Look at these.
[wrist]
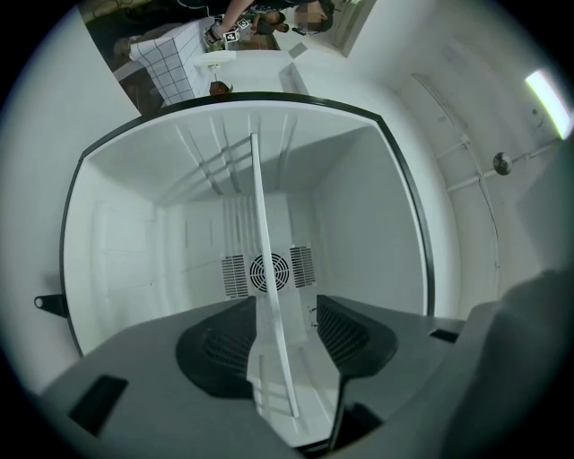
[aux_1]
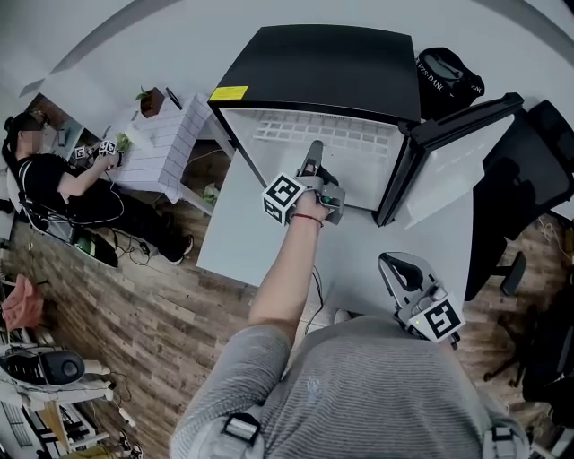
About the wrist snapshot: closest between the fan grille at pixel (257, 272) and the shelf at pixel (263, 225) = The shelf.
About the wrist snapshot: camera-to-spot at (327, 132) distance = 14.9 cm.
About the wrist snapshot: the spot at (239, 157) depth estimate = 17.3 cm.
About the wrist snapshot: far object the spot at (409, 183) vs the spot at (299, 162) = The spot at (299, 162).
